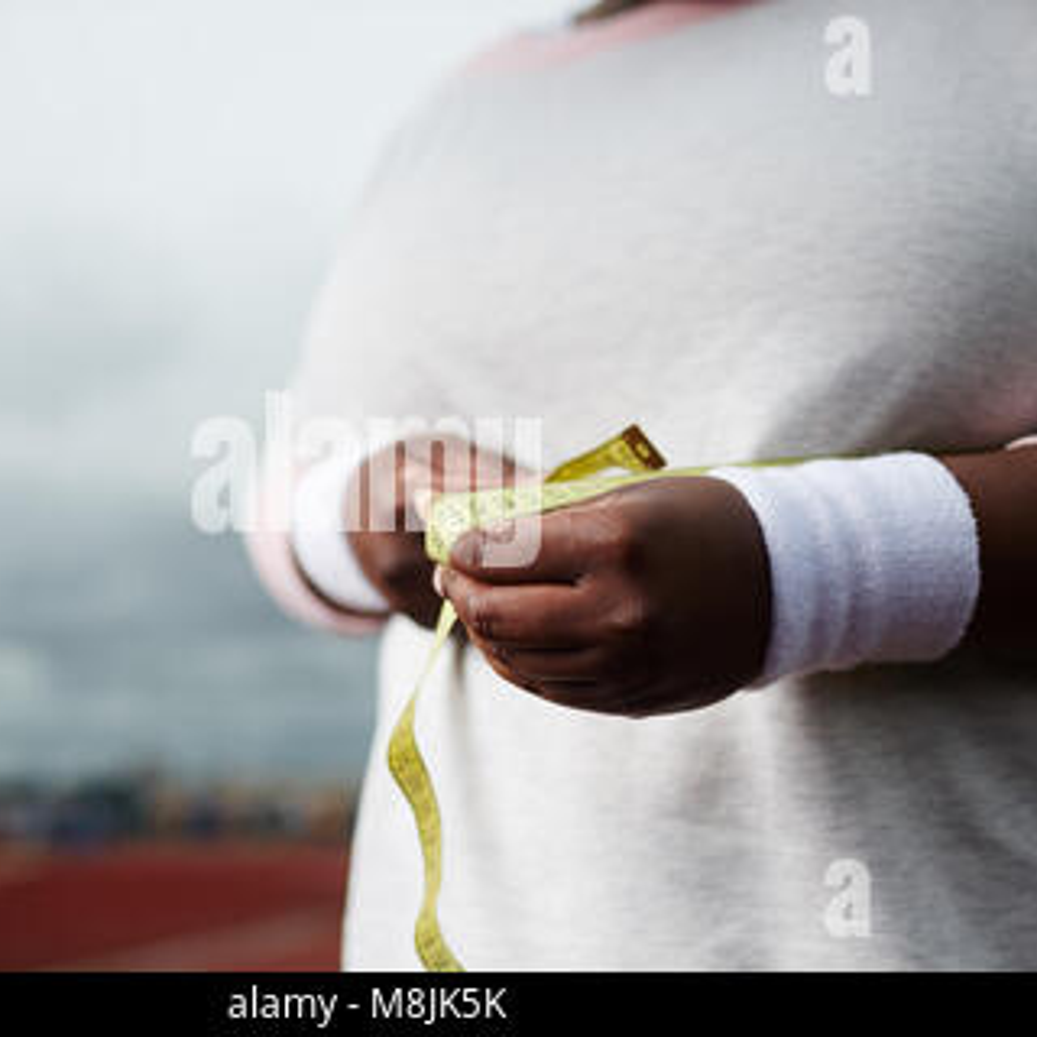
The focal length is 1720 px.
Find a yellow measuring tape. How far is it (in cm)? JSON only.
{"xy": [439, 549], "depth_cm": 59.4}
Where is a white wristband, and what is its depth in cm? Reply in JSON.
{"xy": [863, 559], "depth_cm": 55.5}
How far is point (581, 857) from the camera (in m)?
0.647
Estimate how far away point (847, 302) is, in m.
0.624
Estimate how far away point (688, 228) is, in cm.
66.7
